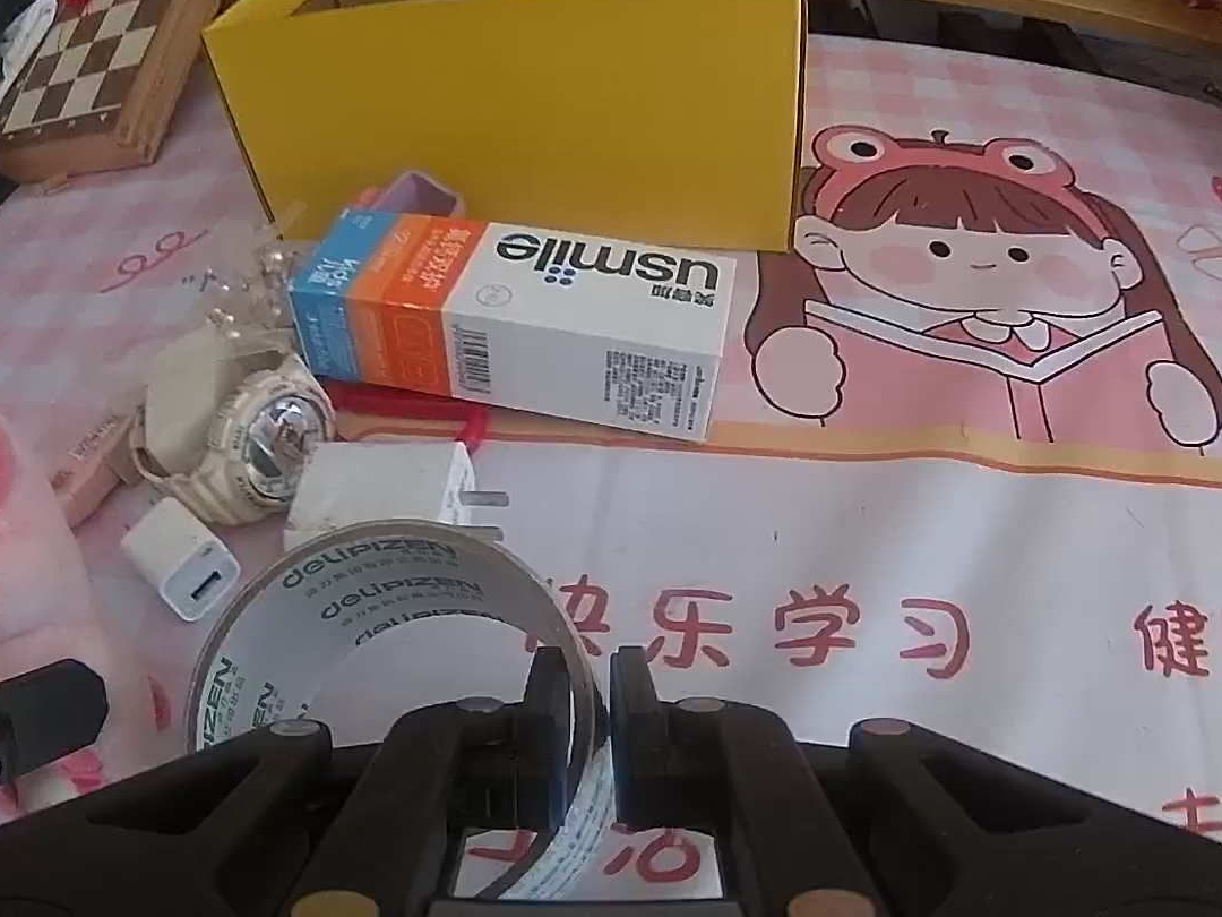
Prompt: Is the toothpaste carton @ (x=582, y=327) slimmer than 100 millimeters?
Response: yep

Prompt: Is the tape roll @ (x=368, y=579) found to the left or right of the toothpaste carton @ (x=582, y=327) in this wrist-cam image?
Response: left

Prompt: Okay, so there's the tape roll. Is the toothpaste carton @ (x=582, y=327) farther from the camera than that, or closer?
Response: farther

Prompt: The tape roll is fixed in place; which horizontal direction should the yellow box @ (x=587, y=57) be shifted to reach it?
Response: left

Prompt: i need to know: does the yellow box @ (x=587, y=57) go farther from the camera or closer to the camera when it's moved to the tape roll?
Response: closer

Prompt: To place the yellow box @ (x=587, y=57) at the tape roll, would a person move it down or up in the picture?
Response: down

